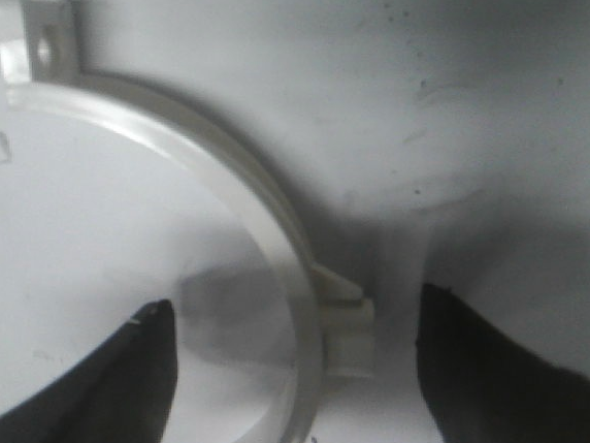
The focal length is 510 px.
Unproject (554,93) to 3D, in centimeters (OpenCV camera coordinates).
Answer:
(5.8, -2.9, 11.4)

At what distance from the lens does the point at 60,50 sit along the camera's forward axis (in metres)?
0.107

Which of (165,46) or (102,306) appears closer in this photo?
(165,46)

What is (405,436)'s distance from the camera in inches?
5.78

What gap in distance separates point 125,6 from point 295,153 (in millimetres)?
49

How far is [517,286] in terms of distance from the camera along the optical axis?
13.0cm

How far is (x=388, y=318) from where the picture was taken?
13.5 cm

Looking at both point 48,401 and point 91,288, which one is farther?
point 91,288

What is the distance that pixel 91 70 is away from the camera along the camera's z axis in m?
0.115

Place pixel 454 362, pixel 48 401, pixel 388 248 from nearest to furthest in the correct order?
pixel 48 401 < pixel 454 362 < pixel 388 248

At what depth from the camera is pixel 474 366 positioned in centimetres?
8.9

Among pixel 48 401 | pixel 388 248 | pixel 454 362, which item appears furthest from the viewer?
pixel 388 248

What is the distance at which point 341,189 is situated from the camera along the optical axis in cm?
12.3

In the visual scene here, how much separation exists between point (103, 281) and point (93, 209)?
0.064 feet

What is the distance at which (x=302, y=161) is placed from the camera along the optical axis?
121 mm

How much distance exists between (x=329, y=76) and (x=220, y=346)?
0.076 meters

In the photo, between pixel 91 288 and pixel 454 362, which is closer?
pixel 454 362

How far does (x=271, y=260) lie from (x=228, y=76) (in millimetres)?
43

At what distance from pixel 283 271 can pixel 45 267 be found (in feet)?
0.213

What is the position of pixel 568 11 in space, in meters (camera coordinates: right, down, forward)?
(0.059, -0.045, 0.109)

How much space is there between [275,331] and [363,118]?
61 millimetres

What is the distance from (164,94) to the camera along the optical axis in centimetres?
11.7

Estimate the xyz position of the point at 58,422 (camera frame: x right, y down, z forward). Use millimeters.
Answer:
(-32, 27, 71)
